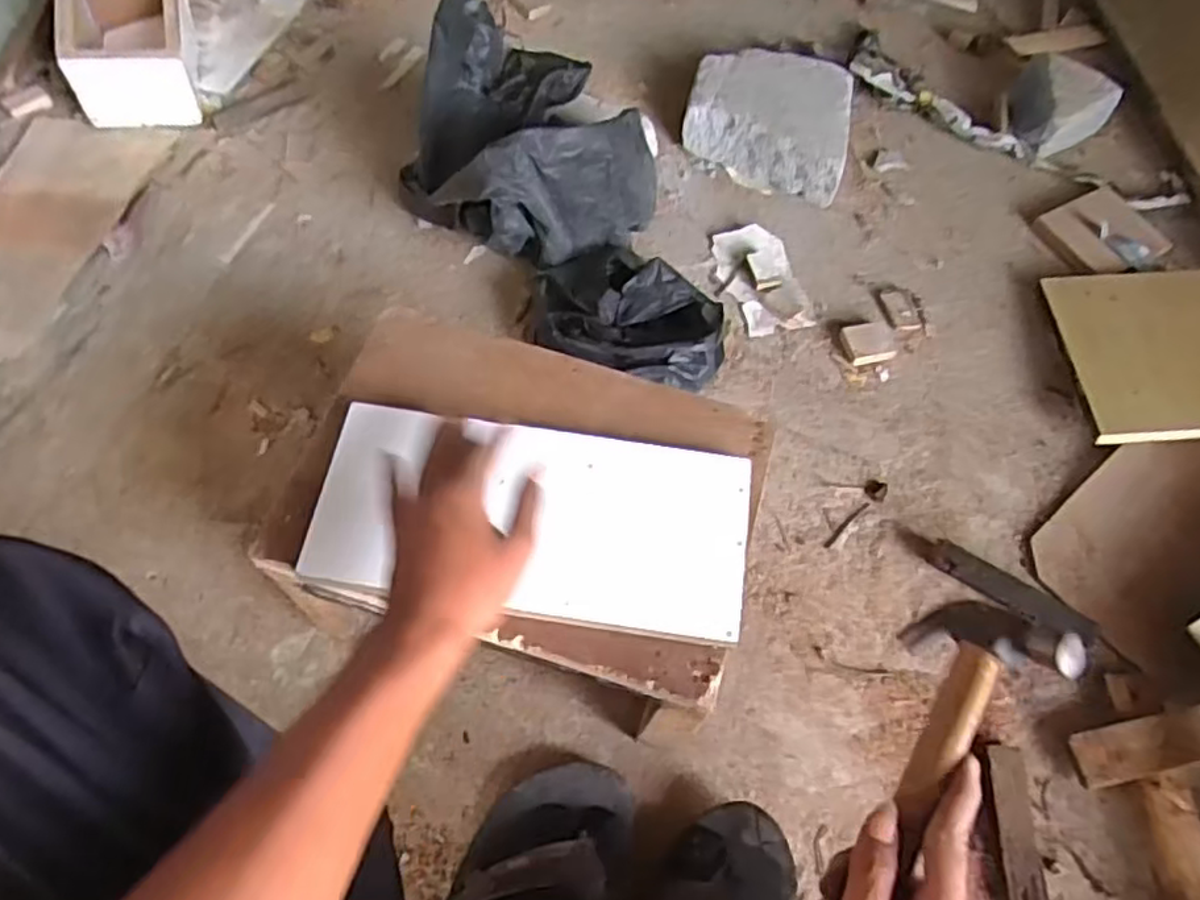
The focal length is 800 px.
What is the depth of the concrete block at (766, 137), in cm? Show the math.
Endpoints: (686, 102), (848, 143)
Physical span ≈ 21.0 cm
Span in the image = √((848 − 686)² + (143 − 102)²) = 167 px
Depth = focal length × physical span / span in the image = 800 × 21.0 / 167 = 100.6 cm
